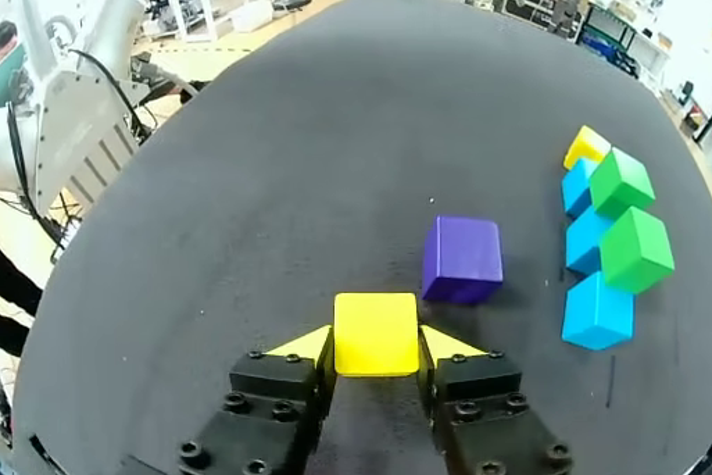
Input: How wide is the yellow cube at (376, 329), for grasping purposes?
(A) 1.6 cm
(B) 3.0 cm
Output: B
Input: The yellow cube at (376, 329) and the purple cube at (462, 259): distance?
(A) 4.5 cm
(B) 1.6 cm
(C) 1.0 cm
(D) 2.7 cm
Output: A
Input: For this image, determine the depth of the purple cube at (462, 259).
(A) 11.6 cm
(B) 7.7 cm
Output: A
